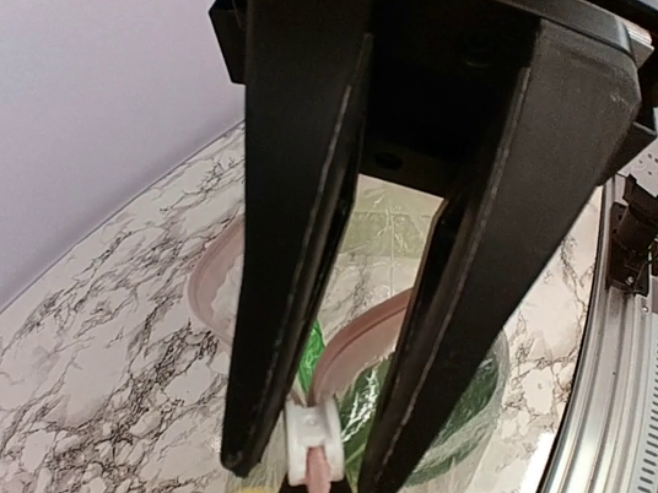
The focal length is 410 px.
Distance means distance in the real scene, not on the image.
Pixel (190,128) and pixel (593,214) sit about 73.8 cm from each other.
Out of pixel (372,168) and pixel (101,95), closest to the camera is pixel (372,168).
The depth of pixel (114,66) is 56.1 cm.
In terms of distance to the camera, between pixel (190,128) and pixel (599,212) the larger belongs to pixel (190,128).
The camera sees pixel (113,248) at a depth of 57.6 cm.
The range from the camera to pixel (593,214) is 58.8 cm.
